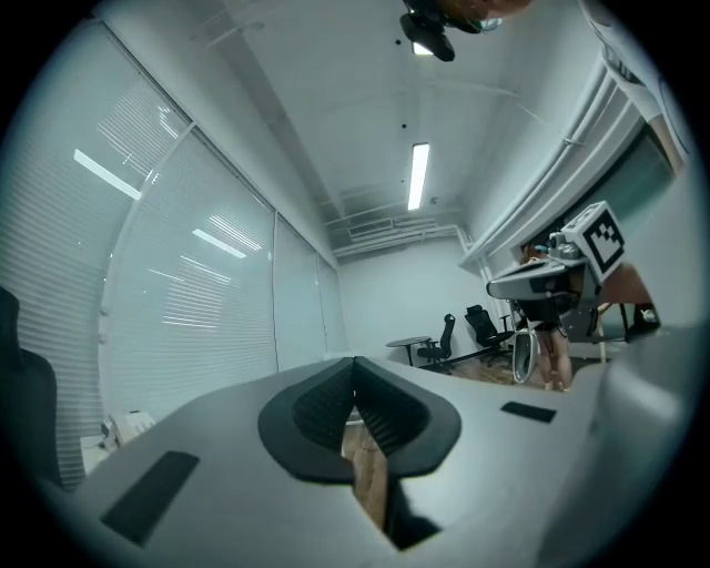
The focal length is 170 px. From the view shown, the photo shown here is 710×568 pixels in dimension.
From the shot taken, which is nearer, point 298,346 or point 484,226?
point 298,346

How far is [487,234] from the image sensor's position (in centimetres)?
211.0

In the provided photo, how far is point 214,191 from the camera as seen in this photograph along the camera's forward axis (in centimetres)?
81.9

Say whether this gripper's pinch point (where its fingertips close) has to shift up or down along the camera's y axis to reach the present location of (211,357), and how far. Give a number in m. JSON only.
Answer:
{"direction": "down", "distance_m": 0.343}

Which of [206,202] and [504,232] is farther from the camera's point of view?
[504,232]

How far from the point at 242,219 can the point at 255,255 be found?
296 millimetres

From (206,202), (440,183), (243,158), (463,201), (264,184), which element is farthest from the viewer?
(463,201)

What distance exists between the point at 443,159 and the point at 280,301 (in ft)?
9.825

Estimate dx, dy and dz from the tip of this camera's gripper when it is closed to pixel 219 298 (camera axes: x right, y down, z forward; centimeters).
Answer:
(-76.0, 5.6, 68.0)

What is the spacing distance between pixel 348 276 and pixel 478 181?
3221 mm

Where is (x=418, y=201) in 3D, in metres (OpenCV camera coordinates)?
(1.019, -1.213, 2.349)

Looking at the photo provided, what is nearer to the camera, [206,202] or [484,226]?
[206,202]

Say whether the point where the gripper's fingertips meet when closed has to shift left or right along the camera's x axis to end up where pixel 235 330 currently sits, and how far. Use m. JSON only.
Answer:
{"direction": "left", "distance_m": 0.709}

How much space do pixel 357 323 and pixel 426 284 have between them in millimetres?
1617

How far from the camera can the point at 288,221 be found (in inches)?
69.49

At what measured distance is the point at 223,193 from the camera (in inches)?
35.27

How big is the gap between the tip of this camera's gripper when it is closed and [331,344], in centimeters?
238.7

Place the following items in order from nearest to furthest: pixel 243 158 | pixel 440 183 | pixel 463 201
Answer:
pixel 243 158 < pixel 440 183 < pixel 463 201

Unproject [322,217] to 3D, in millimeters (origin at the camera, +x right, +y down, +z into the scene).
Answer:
(-608, -1228, 3182)

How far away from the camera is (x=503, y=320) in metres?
2.443

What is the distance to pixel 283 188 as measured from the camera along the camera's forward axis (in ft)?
5.717

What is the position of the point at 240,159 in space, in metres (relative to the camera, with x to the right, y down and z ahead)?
(-0.923, -0.989, 1.035)

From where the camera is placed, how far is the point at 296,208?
2056 mm

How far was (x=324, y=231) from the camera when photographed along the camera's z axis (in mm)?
3135

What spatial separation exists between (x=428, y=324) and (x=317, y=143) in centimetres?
348.3

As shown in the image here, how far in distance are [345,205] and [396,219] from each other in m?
1.124

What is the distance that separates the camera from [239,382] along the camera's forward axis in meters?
0.764
